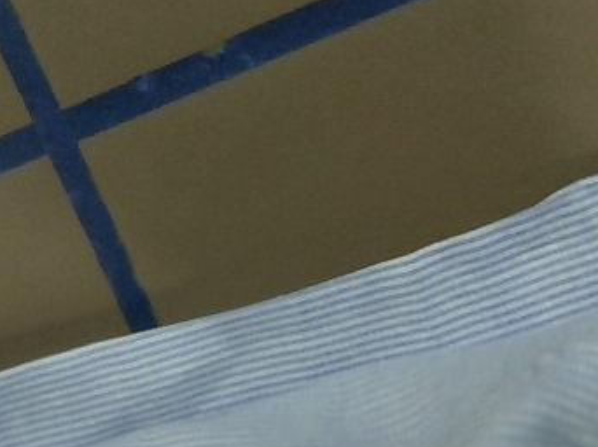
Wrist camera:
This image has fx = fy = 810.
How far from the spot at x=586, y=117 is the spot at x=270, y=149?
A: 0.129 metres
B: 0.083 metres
B
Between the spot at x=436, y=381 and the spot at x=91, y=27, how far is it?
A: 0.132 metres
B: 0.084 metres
A
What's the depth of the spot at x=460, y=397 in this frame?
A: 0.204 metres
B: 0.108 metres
A
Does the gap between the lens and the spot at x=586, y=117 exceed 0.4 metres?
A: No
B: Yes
A
